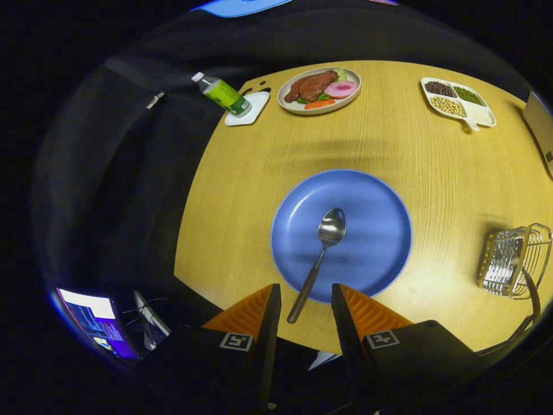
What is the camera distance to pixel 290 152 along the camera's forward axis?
14.24 inches

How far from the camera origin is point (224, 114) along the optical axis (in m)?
0.559

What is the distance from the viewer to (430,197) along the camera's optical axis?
8.11 inches

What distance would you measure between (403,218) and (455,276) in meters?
0.133

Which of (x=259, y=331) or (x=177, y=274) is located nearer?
(x=259, y=331)

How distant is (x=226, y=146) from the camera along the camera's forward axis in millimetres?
484

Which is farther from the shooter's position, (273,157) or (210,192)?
(210,192)

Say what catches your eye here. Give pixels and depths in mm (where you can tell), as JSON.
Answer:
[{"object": "wire cutlery holder", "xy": [515, 262]}, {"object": "blue plate", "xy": [371, 230], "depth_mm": 237}, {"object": "round wooden table", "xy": [423, 167], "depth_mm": 220}, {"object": "small white tray", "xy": [249, 110], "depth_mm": 473}, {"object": "pale plate", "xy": [319, 90], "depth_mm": 346}, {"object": "white divided dish", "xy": [459, 102]}]

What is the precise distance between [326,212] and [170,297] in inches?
36.41

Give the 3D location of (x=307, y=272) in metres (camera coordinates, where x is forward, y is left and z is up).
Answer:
(0.267, -0.045, -0.113)

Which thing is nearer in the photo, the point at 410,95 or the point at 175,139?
the point at 410,95

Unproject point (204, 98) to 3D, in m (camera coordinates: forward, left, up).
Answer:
(0.736, 0.380, 0.609)

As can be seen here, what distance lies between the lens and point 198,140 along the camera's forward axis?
2.779ft

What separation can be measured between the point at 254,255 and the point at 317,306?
6.05 inches

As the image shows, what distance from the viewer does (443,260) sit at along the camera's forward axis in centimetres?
17.2

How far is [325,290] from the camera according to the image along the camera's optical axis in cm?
24.2

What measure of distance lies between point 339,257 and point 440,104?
1.271ft

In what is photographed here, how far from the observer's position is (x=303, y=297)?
22.9 cm
